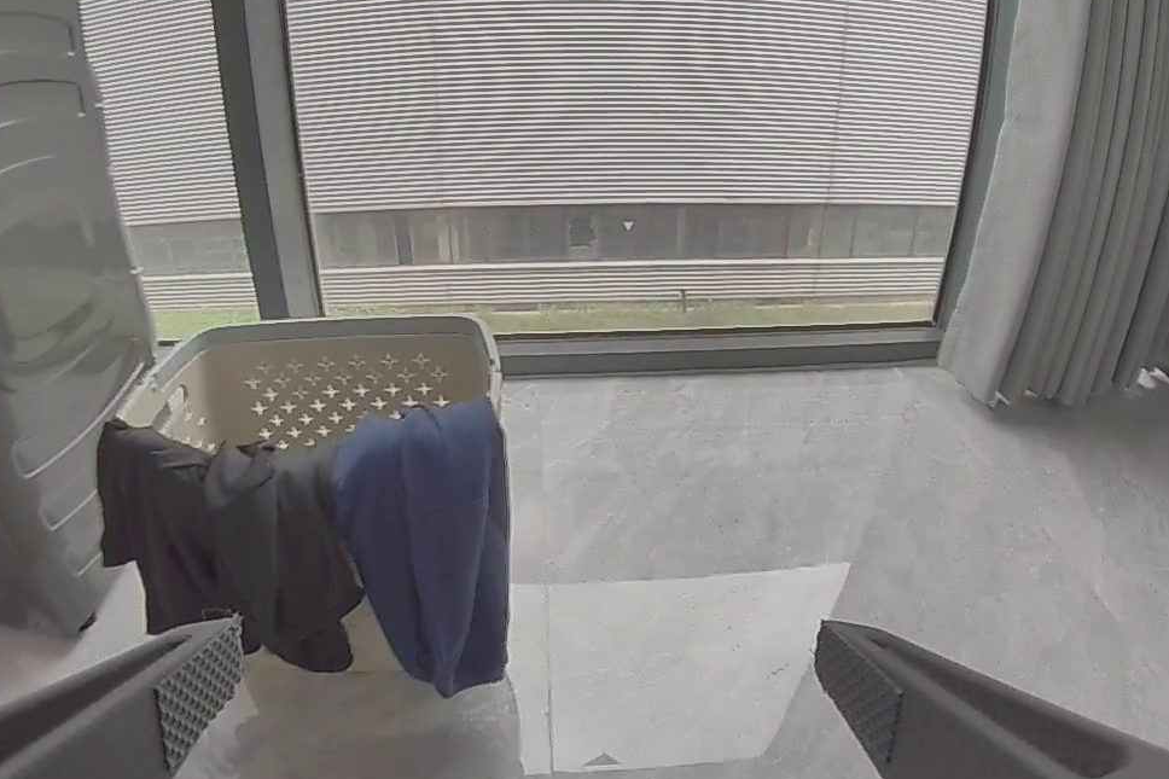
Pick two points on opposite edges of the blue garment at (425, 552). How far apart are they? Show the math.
Real span ~ 13.8 cm
Opposite edges: (353, 561), (509, 542)
Span in pixels = sqrt((509 - 353)**2 + (561 - 542)**2) = 157 px
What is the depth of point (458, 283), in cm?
130.6
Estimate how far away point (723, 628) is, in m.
0.709
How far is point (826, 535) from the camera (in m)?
0.837
